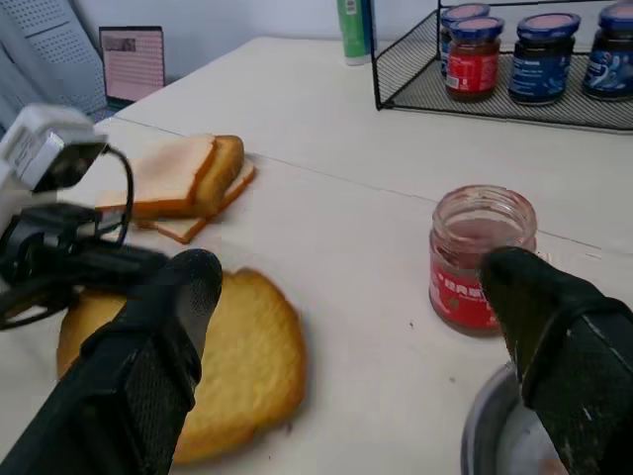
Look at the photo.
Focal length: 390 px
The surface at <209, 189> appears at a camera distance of 15.0 inches.
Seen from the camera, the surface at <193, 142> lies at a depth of 17.2 inches.
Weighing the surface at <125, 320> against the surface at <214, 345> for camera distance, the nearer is the surface at <125, 320>.
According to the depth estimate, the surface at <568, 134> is 15.2 inches from the camera.
